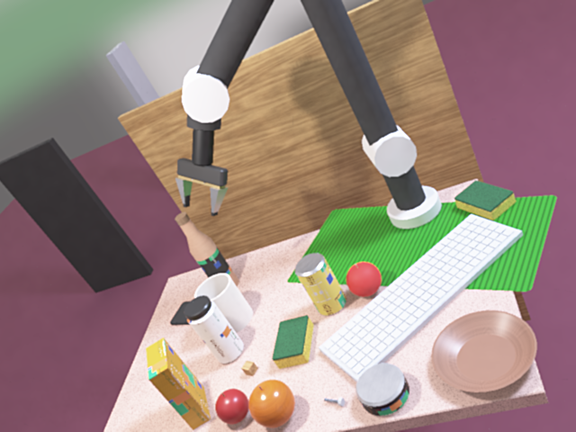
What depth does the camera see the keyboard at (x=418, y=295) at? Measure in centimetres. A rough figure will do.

The range from the camera to the keyboard at (x=418, y=295) is 108 centimetres.

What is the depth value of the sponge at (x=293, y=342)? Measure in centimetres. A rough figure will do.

The sponge at (x=293, y=342) appears at a camera distance of 111 centimetres.

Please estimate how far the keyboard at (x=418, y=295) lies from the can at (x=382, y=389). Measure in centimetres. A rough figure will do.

The estimated distance from the can at (x=382, y=389) to the keyboard at (x=418, y=295) is 22 centimetres.

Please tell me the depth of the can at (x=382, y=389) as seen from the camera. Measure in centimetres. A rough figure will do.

The can at (x=382, y=389) appears at a camera distance of 92 centimetres.

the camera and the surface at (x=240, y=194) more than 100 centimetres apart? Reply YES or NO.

YES

